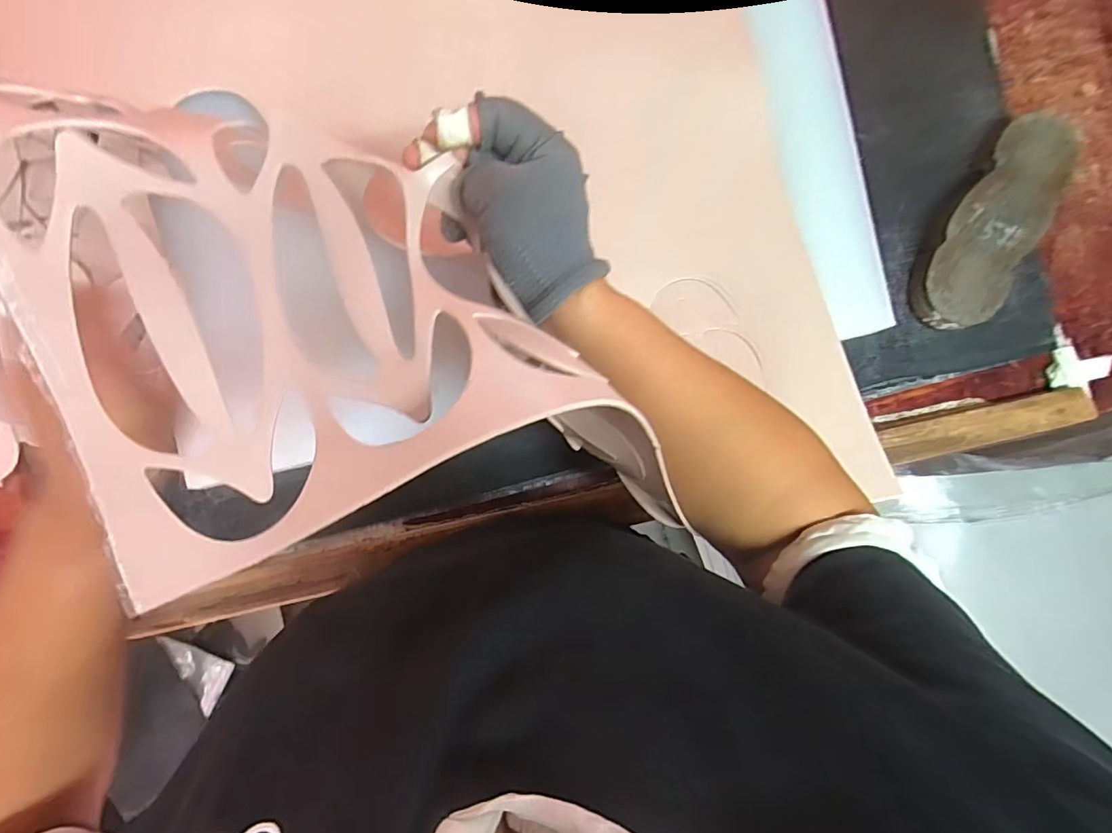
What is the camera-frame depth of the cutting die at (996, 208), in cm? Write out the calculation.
Edges: (1062, 118), (935, 328)
Physical size across the view ~ 21.6 cm
Size in the image = sqrt((1062 - 935)**2 + (328 - 118)**2) = 245 px
Focal length ~ 520 px
Depth = focal length * physical size / size in the image = 520 * 21.6 / 245 = 45.8 cm
